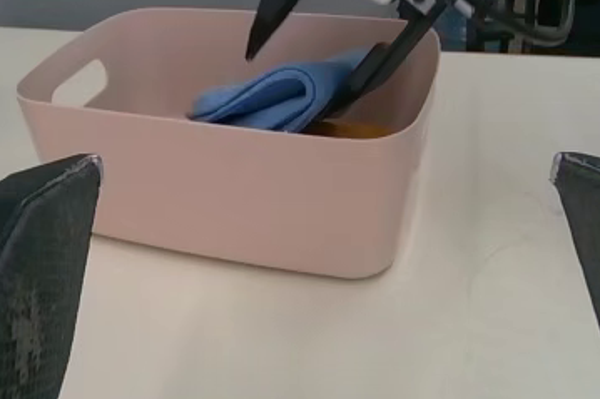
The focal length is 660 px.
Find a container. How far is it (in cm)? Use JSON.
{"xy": [340, 227], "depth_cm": 33.2}
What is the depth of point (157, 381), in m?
0.302
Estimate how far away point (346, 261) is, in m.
0.344
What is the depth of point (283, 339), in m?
0.320
